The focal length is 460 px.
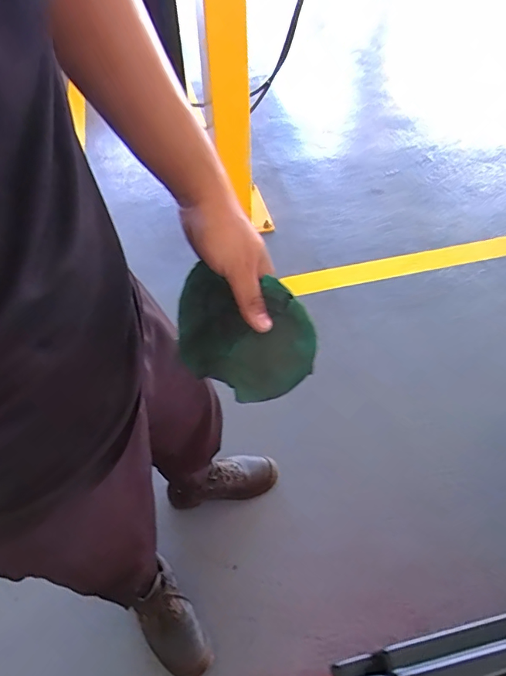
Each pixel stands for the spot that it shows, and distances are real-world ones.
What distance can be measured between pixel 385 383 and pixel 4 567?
1322 mm

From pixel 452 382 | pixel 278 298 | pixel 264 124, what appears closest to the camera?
pixel 278 298

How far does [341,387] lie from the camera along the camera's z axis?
1540 mm

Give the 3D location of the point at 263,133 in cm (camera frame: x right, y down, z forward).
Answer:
(6.3, -118.2, 262.8)

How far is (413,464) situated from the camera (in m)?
1.456

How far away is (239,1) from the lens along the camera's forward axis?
4.657ft

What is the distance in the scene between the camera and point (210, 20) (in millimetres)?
1393

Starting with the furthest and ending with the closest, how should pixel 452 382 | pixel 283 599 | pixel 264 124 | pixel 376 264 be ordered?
1. pixel 264 124
2. pixel 376 264
3. pixel 452 382
4. pixel 283 599

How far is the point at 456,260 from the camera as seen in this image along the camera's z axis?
183.9cm

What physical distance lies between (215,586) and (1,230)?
110.3 cm

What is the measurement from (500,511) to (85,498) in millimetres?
1323

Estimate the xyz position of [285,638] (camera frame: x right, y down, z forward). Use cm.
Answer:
(7.4, 68.0, 105.6)

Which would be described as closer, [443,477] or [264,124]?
[443,477]

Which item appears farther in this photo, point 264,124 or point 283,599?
point 264,124

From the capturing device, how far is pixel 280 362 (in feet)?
1.451

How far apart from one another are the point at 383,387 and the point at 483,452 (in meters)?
0.370

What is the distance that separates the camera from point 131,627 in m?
1.052

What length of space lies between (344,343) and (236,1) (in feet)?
3.736

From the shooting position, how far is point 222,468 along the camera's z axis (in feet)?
3.875

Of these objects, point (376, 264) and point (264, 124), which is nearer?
point (376, 264)

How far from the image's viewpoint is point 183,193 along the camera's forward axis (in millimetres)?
399

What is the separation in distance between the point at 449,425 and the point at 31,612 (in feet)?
4.269

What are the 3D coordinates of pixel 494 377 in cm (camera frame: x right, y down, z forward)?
(86.9, 14.1, 166.3)
